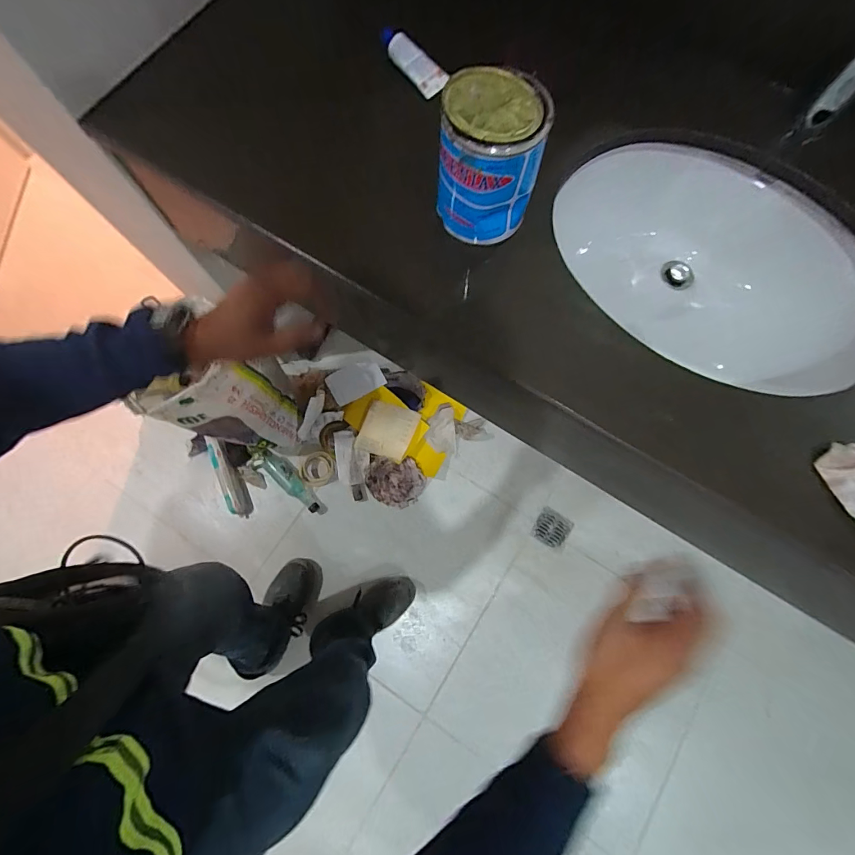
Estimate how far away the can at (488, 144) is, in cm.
43.7
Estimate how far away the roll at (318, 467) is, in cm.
122.4
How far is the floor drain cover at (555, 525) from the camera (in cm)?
121.0
